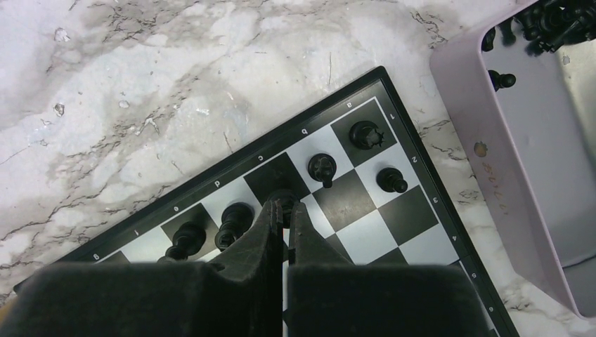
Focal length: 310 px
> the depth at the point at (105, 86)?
About 19.4 cm
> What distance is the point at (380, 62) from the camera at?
About 19.8 cm
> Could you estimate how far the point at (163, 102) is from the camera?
About 19.7 cm
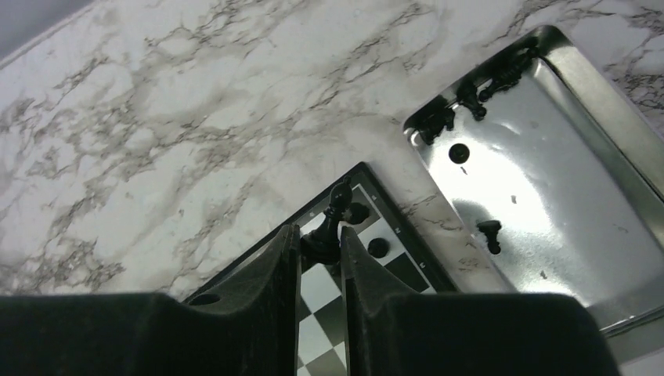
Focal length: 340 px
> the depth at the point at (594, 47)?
About 23.8 cm
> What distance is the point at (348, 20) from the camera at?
About 30.3 cm
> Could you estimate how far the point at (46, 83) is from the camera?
About 44.7 cm
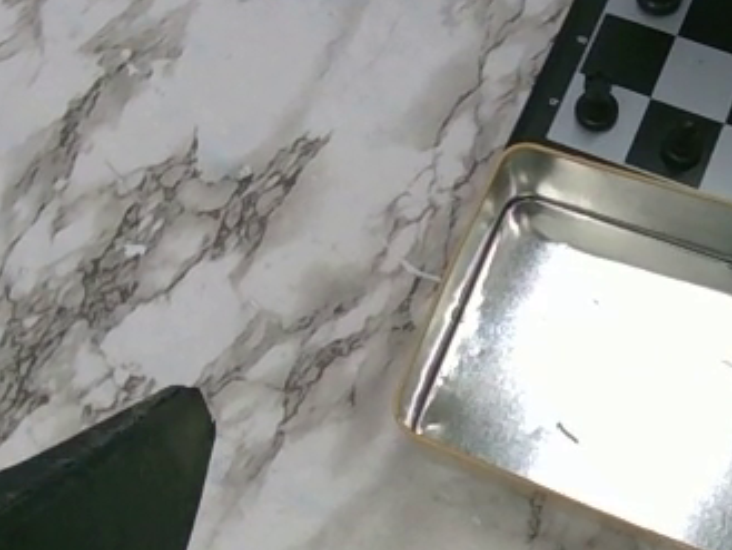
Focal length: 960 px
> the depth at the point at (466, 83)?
About 41.7 cm
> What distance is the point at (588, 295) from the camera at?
About 37.1 cm
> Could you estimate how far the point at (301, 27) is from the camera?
About 44.2 cm
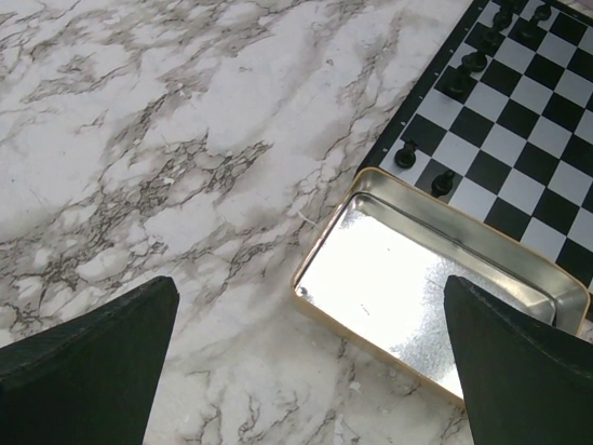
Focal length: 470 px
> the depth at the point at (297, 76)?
About 43.6 cm
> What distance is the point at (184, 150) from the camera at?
About 40.8 cm
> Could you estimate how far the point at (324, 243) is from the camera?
About 37.6 cm
